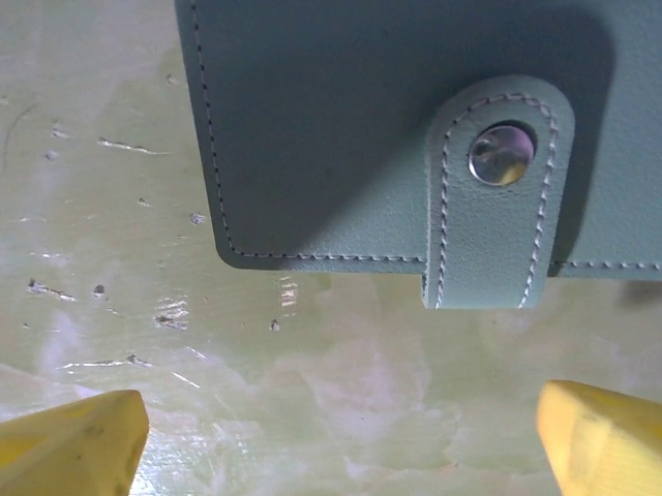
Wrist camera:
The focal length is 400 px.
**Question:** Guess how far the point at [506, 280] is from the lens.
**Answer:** approximately 8.1 cm

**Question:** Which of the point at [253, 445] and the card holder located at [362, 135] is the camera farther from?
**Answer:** the point at [253, 445]

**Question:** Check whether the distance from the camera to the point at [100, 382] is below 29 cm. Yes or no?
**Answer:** yes

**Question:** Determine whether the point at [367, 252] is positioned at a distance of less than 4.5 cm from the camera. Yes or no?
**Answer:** no

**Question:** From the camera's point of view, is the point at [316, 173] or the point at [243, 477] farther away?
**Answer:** the point at [243, 477]

